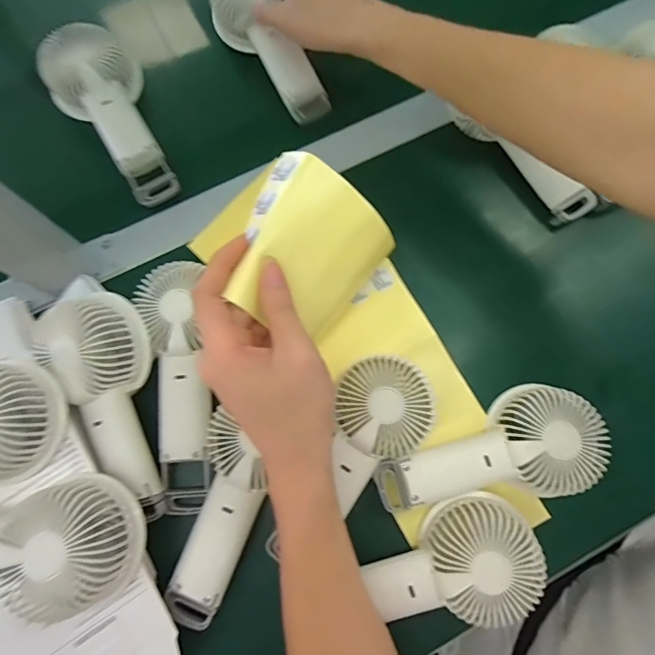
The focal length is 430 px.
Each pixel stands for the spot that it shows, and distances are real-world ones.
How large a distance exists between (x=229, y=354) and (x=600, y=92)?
28.6 centimetres

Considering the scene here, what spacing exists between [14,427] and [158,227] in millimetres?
207

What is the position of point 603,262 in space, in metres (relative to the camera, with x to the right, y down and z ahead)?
(0.263, -0.062, 0.412)

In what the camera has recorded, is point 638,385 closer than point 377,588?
No

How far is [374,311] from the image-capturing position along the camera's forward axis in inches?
15.52

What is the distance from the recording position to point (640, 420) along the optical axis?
1.359 feet

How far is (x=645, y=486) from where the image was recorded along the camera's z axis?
41.3 cm

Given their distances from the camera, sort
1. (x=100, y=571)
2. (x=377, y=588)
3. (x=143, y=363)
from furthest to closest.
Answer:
(x=143, y=363), (x=377, y=588), (x=100, y=571)

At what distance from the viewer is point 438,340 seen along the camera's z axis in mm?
386

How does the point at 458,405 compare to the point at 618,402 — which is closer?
the point at 458,405

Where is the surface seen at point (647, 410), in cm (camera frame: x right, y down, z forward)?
(30.3, 7.9, 40.9)

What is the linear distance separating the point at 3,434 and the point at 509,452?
1.192 feet

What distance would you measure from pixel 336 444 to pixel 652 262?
0.32 m

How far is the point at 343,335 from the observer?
0.39 meters

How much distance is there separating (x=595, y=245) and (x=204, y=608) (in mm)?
456

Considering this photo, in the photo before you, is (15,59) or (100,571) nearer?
(100,571)

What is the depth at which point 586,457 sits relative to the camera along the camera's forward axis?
0.33 m

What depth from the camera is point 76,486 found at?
295 mm

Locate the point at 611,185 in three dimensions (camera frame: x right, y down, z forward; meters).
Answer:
(0.194, -0.097, 0.295)

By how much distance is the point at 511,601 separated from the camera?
11.80 inches

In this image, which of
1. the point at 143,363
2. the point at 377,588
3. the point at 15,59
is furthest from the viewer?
the point at 15,59

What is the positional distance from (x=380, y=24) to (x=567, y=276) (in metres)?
0.29

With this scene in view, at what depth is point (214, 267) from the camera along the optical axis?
260mm
